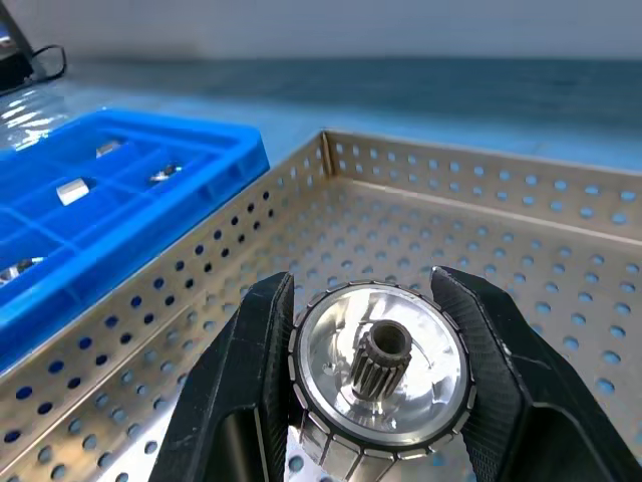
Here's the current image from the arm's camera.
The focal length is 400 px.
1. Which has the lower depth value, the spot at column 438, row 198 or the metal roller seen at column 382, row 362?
That's the metal roller seen at column 382, row 362.
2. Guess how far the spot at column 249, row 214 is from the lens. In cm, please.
I'd say 25.6 cm.
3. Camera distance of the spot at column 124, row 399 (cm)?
Roughly 19.1 cm.
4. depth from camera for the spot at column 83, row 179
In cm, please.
I'd say 31.6 cm.
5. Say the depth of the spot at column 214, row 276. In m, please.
About 0.243 m from the camera.
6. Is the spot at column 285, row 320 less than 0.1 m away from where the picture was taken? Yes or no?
Yes.
